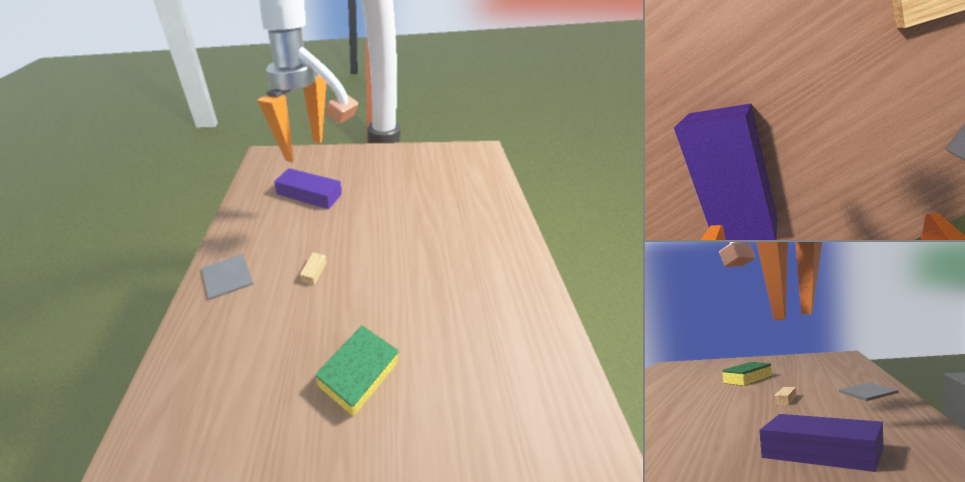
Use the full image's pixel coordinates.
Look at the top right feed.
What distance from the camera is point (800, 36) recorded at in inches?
9.01

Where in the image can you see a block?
(923,10)

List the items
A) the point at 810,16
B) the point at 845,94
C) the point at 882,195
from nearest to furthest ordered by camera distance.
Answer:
the point at 810,16 → the point at 845,94 → the point at 882,195

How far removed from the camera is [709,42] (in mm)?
226

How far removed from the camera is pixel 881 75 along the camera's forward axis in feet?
0.807

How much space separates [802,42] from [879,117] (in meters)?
0.105

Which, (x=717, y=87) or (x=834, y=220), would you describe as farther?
(x=834, y=220)

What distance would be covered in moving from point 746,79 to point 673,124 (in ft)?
0.275

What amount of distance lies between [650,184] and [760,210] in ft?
0.400

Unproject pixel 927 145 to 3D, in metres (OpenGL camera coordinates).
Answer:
(0.130, -0.027, -0.276)

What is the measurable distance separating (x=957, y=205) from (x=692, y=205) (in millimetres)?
304

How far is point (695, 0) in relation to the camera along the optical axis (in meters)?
0.214

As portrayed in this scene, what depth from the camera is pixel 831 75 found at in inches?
9.56

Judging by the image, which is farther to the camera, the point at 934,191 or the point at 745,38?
the point at 934,191

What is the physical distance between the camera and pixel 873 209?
30.1cm

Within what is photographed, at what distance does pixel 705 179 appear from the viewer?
23.1 cm

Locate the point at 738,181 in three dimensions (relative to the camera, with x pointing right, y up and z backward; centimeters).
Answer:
(-6.0, -5.6, -23.4)

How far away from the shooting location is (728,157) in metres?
0.225
